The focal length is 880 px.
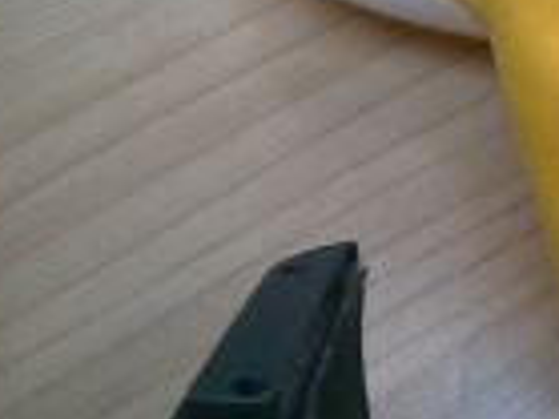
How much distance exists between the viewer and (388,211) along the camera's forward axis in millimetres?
144

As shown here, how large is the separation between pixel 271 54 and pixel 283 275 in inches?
3.14

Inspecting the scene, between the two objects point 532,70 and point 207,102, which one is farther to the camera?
point 207,102

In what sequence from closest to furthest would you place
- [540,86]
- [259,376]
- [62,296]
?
1. [259,376]
2. [540,86]
3. [62,296]

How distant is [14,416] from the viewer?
139 millimetres

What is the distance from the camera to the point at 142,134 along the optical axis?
0.161m

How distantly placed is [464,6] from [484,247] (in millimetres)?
43

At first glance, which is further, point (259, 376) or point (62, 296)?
point (62, 296)

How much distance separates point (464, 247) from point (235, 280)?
0.037m

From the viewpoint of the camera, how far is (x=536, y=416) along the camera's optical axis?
0.121 meters

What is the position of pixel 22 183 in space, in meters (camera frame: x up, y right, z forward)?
(0.004, -0.042, 0.161)

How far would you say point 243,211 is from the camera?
0.149 metres

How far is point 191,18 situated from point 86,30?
0.064 feet

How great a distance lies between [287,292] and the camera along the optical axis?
0.090 m

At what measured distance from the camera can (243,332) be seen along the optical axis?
0.273 feet

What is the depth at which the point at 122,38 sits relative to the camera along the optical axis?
17.4cm

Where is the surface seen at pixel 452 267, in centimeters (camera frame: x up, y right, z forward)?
(-0.9, 2.7, 13.7)

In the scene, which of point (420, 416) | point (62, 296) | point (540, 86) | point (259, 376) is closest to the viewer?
point (259, 376)

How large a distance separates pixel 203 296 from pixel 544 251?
0.179 ft

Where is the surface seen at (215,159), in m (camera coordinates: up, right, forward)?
(0.008, -0.010, 0.156)

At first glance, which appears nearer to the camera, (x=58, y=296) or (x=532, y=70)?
(x=532, y=70)

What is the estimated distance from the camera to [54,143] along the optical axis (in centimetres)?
16.4
